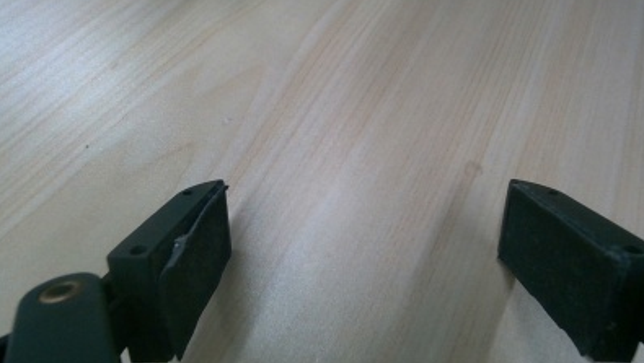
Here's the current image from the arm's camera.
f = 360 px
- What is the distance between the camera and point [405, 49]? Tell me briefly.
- About 0.145 m from the camera.
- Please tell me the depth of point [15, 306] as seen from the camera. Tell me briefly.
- Around 0.096 m.
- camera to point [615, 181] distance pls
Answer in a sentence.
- It's about 0.115 m away.
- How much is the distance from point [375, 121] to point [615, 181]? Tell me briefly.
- About 0.083 m.
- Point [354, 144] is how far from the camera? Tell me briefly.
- Somewhere near 0.123 m.
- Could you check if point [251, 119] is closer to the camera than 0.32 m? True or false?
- true
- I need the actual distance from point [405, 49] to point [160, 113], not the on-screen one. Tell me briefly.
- Around 0.099 m.
